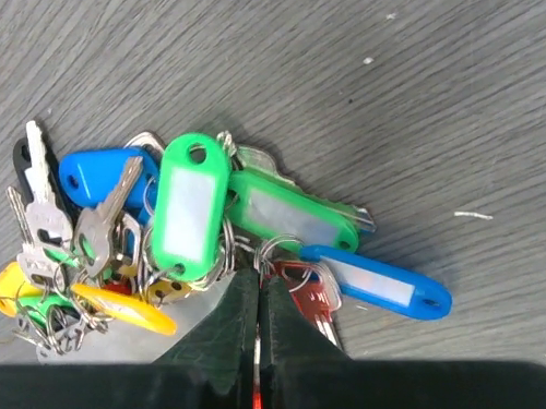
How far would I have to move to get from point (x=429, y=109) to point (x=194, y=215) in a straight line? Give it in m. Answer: 0.07m
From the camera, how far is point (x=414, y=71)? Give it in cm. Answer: 12cm
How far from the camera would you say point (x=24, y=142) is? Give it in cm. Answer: 18cm
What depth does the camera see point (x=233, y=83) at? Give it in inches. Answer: 6in
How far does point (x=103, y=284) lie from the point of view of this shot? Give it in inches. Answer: 7in
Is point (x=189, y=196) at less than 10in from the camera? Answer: yes
